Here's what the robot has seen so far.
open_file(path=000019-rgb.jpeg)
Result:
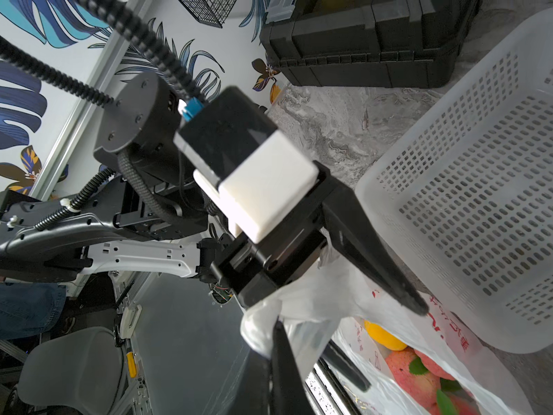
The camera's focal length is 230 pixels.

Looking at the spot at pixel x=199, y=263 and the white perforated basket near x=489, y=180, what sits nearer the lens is the white perforated basket near x=489, y=180.
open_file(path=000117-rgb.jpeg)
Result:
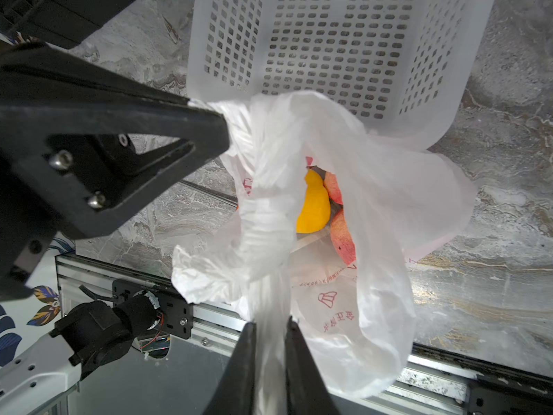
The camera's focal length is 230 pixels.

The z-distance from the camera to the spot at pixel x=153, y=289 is 0.44 metres.
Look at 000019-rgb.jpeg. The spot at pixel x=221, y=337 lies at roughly 0.59 metres from the camera.
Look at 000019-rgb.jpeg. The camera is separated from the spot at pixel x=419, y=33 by 0.37 metres.
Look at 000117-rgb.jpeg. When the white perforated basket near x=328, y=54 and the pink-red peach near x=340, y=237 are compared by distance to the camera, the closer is the pink-red peach.
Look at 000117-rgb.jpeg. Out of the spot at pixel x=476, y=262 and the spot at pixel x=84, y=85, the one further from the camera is the spot at pixel x=476, y=262.
